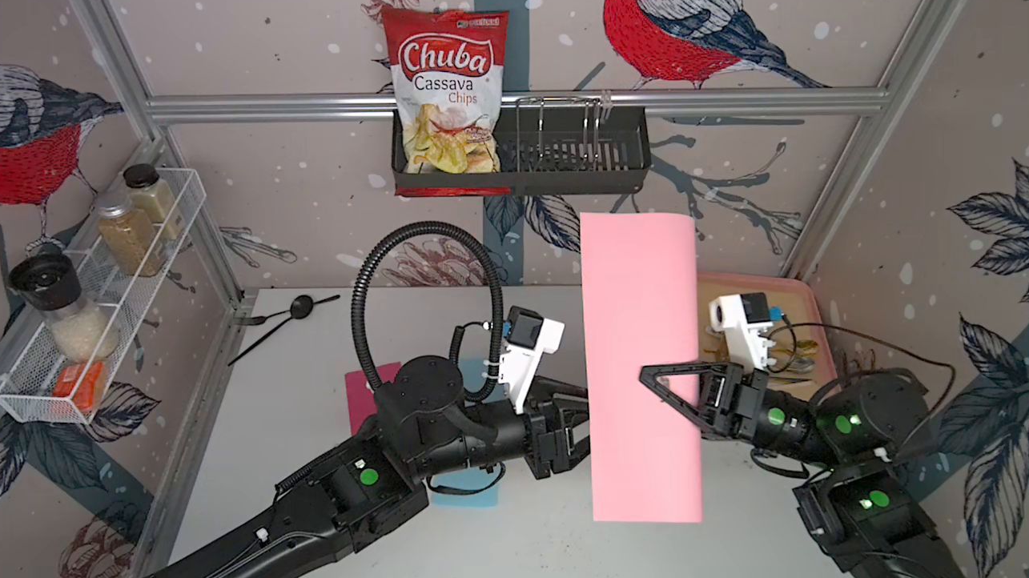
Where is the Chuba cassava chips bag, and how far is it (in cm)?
(447, 67), 83.2 cm
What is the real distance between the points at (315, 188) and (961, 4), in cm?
105.1
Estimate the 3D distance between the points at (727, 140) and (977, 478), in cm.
65.2
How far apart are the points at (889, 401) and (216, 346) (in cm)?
114.8
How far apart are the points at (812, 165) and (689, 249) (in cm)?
69.5
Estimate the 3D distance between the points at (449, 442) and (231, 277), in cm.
91.7
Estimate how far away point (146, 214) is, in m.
0.793
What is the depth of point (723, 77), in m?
0.952
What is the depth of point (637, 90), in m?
0.975
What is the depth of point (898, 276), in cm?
94.5
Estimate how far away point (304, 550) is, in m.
0.457
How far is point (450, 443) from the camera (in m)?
0.498
